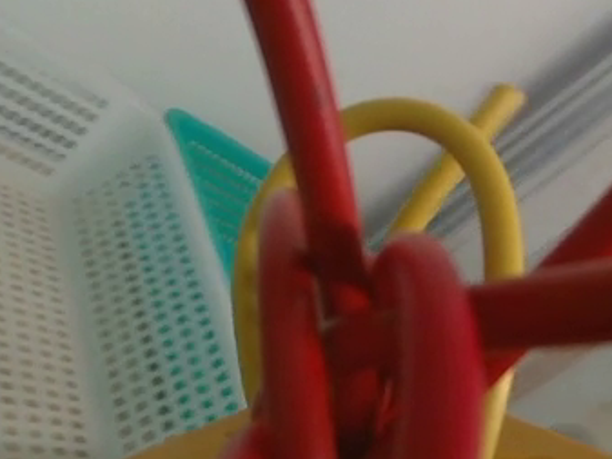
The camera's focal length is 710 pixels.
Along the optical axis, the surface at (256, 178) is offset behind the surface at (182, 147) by 136 millimeters.
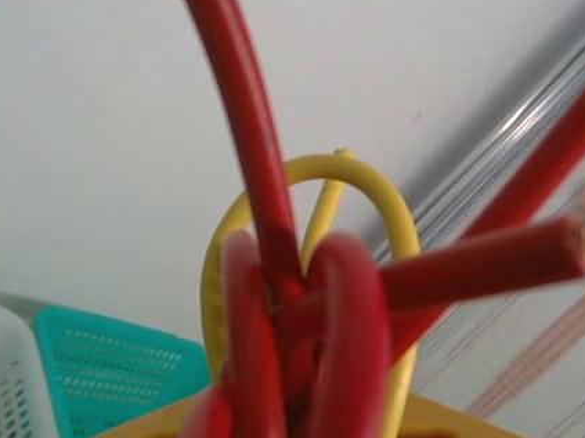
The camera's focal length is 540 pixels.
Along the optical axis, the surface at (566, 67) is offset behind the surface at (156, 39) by 292 millimeters.
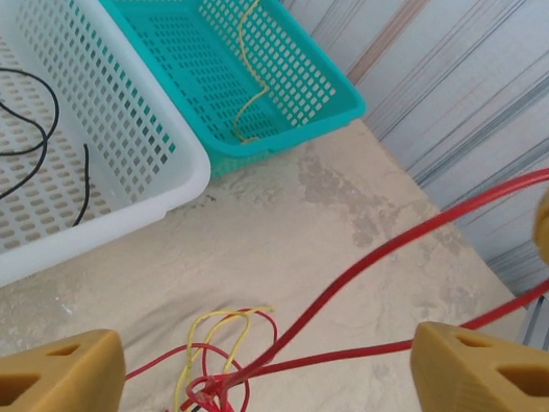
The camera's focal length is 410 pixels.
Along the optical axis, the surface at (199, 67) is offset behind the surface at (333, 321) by 114 millimeters.
